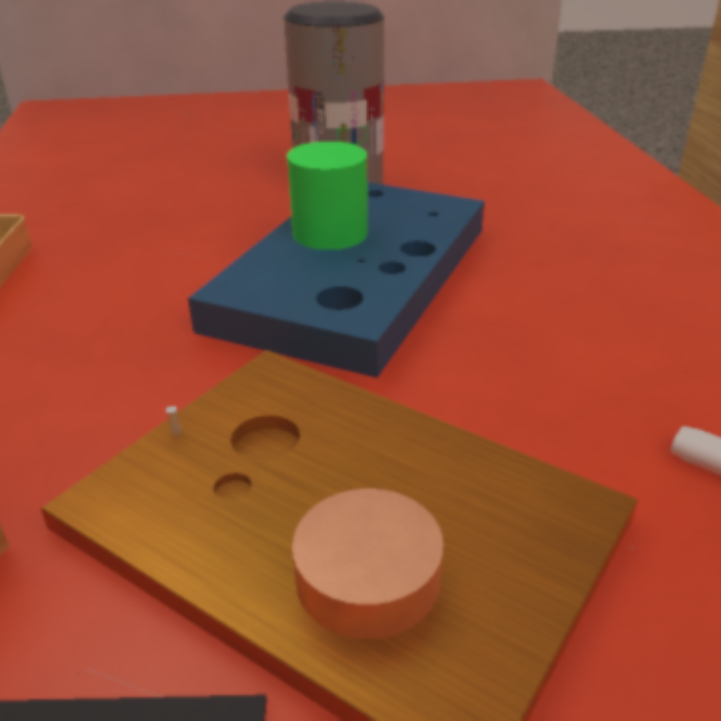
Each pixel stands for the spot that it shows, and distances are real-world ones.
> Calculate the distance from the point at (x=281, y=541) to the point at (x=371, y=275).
17.9 cm.
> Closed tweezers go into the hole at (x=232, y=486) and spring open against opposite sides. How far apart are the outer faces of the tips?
1.4 cm.
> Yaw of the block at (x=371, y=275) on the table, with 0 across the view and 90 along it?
66 degrees.
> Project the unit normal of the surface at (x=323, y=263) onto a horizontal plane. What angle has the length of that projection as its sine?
0 degrees.
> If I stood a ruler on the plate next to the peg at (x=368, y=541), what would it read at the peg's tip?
1.7 cm.
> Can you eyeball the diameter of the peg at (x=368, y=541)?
4.8 cm.
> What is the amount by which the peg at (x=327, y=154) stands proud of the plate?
4.7 cm.
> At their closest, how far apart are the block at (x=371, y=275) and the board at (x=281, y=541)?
1.2 cm.
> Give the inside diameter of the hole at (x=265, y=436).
2.8 cm.
